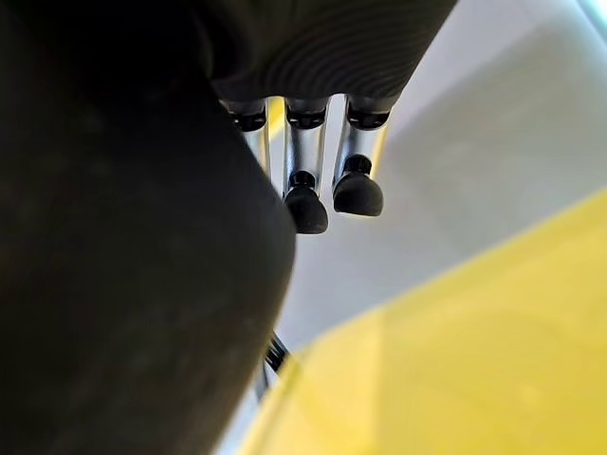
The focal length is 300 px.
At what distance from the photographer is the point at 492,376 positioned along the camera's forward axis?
0.243m

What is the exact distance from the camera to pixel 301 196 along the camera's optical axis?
0.449 ft

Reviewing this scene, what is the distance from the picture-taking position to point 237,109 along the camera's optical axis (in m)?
0.108

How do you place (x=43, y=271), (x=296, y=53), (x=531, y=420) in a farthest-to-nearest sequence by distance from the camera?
(x=531, y=420)
(x=296, y=53)
(x=43, y=271)

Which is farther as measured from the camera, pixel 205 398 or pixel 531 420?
pixel 531 420

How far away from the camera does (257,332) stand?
6.6 centimetres

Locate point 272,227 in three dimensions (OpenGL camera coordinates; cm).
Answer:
(-0.4, 0.3, -6.7)

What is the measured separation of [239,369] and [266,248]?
0.090ft

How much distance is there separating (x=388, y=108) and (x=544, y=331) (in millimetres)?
260

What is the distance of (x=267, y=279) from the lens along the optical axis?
0.065 meters

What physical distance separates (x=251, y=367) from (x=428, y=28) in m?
0.086

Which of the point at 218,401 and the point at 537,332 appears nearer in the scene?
the point at 218,401

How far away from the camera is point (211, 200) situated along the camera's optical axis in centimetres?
5.5

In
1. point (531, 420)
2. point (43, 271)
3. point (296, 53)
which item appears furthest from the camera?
point (531, 420)

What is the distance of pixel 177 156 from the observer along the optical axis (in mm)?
51

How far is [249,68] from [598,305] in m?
0.326

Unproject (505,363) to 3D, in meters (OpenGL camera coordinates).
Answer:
(0.178, -0.100, -0.248)

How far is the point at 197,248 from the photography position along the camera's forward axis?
0.056 metres

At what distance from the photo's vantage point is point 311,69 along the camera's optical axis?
0.071 m

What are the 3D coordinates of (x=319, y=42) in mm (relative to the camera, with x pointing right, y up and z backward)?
(6, 43, -65)

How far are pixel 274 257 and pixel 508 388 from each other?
0.258 m

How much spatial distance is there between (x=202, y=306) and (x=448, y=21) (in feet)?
2.472
